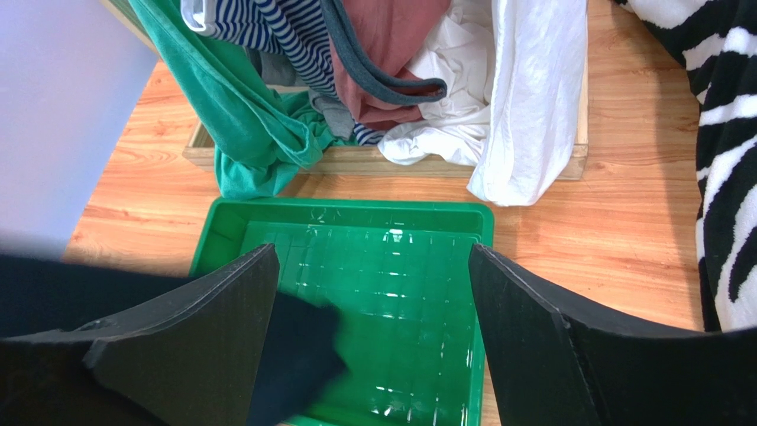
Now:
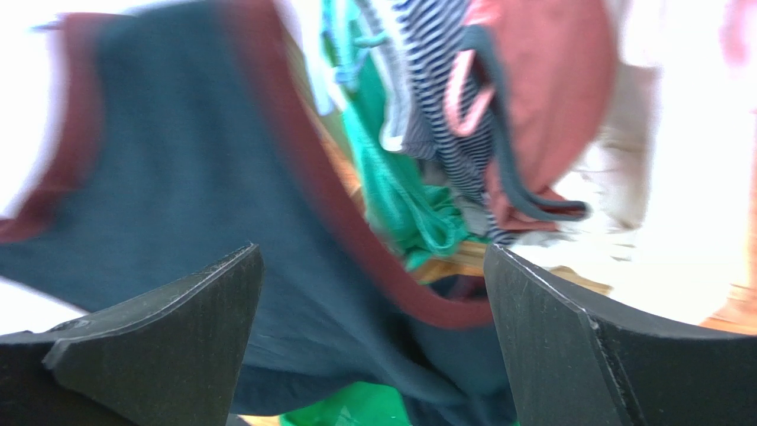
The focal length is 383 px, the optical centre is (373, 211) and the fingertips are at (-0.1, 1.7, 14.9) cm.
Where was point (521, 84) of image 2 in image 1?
out of view
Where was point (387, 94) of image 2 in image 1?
out of view
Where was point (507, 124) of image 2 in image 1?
out of view
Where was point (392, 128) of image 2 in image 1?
[194, 0]
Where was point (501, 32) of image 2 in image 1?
out of view
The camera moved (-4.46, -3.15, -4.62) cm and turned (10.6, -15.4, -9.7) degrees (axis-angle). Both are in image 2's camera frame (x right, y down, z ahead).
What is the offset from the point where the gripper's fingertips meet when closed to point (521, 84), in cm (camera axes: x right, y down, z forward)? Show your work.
In image 1: out of view, so can't triangulate
Depth ≈ 29.5 cm
Right of the camera ≈ 11.5 cm
Down from the camera ≈ -9.9 cm
Offset = (right, down, depth) − fingertips = (11.5, -9.9, 29.5) − (-0.1, 1.7, 14.9) = (11.6, -11.6, 14.6) cm
Between the fingers? no
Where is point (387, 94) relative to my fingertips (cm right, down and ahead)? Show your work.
In image 1: out of view, so can't triangulate
Depth ≈ 35.4 cm
Right of the camera = (x − centre x) × depth / focal length = (387 − 373) × 35.4 / 383 = 1.3 cm
Down from the camera = (y − centre y) × depth / focal length = (94 − 211) × 35.4 / 383 = -10.8 cm
Offset = (right, down, depth) − fingertips = (1.3, -10.8, 35.4) − (-0.1, 1.7, 14.9) = (1.4, -12.5, 20.5) cm
Between the fingers? no
